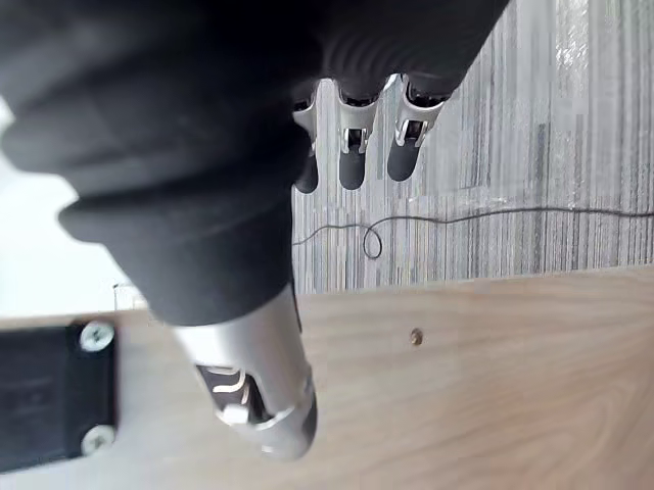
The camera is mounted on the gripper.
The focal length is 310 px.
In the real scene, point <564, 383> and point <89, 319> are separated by 274 millimeters, point to point.
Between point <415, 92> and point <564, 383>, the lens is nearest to point <415, 92>.
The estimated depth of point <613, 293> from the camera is 260 millimeters.
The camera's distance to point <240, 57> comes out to 42 millimeters.
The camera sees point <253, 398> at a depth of 62 millimeters.
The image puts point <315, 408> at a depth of 75 millimeters.
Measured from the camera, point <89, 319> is 92 millimeters away.
